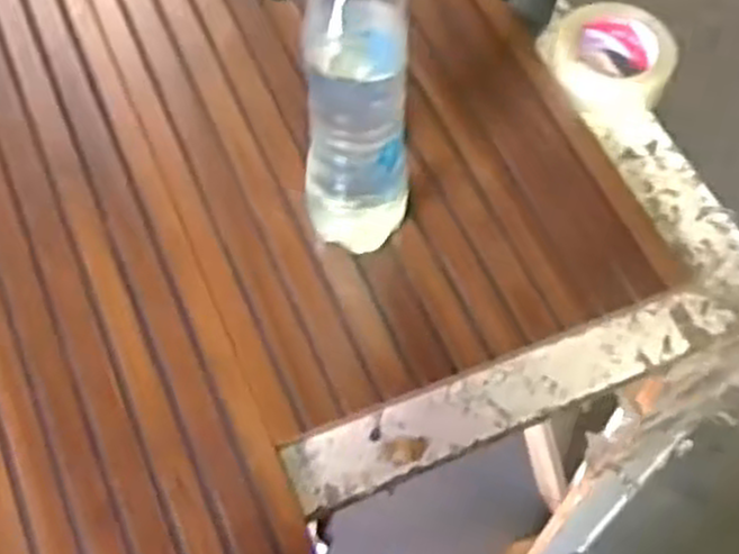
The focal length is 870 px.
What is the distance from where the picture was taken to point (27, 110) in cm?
80.5

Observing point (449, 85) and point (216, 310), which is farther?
point (449, 85)

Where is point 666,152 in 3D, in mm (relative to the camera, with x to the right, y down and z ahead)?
(269, -110, 819)

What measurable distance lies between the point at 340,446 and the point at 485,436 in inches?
4.49

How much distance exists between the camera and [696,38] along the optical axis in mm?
2146

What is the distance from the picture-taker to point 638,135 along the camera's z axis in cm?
83.1

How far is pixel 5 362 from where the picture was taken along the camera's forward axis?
0.674m

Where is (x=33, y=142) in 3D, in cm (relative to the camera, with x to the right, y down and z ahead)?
(-30.0, -11.6, 79.0)

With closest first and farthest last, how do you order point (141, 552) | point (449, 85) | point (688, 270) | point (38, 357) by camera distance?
1. point (141, 552)
2. point (38, 357)
3. point (688, 270)
4. point (449, 85)

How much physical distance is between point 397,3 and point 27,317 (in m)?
0.375

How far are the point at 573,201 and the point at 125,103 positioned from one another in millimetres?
411

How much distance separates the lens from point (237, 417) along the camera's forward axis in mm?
663

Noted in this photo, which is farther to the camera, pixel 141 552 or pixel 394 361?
pixel 394 361

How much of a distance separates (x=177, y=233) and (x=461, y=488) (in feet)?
2.603

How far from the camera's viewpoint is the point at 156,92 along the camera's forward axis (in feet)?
2.734

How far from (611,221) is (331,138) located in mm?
258

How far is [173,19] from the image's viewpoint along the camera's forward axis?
2.890ft

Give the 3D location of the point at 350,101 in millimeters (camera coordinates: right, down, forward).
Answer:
(-14, -118, 619)

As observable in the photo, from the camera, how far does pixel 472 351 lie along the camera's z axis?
701 millimetres

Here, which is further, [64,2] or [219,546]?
[64,2]

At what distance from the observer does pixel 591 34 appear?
34.38 inches

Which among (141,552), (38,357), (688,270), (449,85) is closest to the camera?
(141,552)

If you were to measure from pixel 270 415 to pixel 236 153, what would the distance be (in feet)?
0.835
